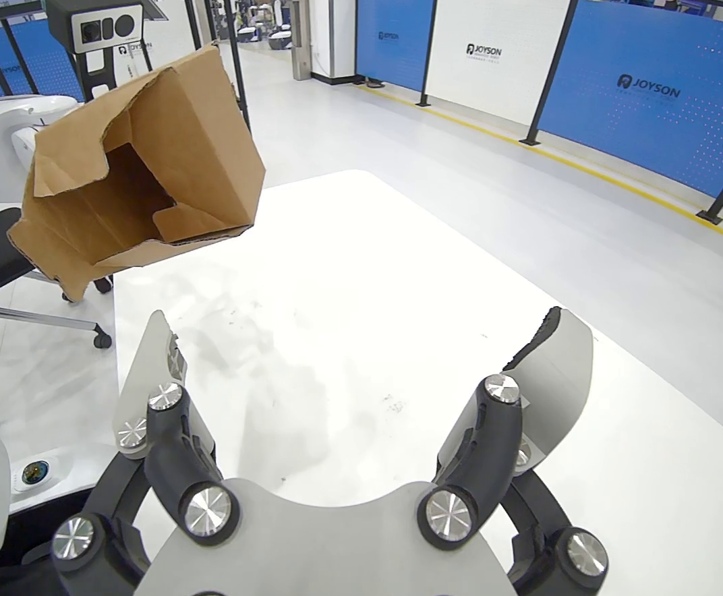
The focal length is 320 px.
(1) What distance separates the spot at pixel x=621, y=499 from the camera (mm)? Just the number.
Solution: 304
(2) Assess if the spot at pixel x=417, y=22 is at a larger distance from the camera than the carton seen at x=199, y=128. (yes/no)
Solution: Yes
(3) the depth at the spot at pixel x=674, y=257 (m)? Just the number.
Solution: 1.688
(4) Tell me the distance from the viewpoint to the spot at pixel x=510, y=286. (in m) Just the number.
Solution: 0.516
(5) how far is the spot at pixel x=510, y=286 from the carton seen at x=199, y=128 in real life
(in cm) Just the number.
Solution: 48.0
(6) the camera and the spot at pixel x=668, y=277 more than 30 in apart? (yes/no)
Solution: Yes
